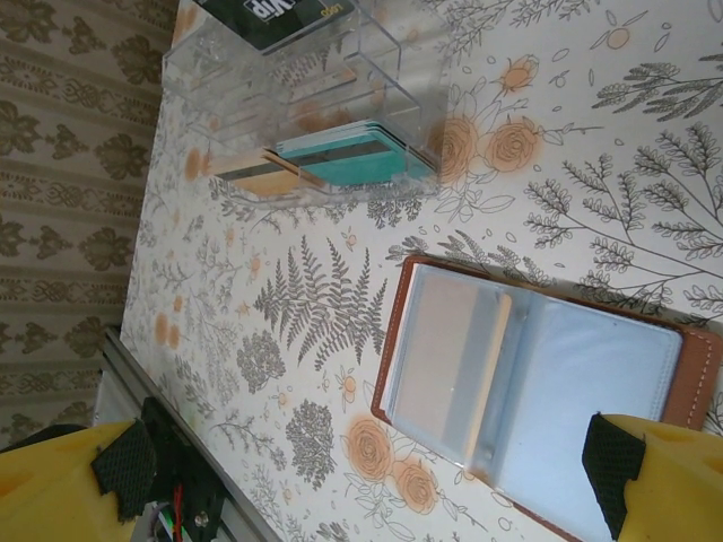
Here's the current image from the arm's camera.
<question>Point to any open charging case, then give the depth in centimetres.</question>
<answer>I can't spot any open charging case.</answer>
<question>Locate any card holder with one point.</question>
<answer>(542, 419)</answer>
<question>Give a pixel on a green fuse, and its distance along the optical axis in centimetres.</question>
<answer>The camera can't see the green fuse from here.</answer>
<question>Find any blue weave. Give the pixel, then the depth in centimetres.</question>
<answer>I can't spot any blue weave.</answer>
